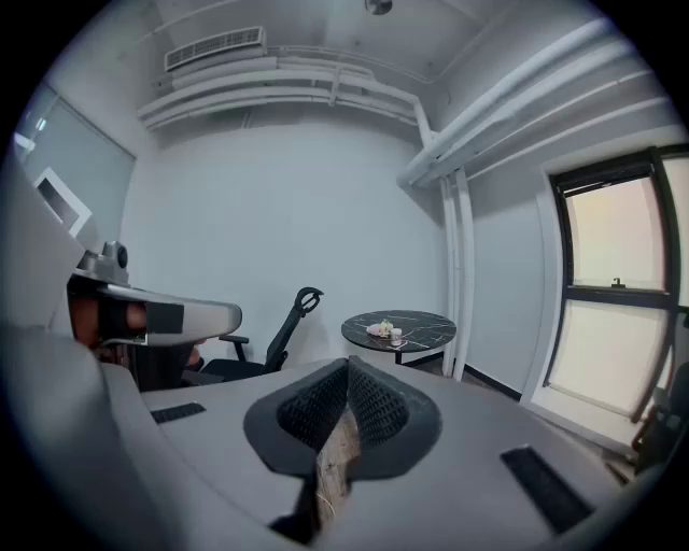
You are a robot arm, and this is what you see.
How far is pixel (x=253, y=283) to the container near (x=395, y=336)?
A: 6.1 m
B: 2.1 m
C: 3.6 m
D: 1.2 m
D
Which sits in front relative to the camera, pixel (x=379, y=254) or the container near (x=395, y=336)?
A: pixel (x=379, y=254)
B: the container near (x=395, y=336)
B
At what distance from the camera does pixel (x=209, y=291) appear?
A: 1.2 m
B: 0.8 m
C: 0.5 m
A
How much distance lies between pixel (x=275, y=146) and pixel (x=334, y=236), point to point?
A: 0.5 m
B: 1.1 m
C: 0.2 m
B
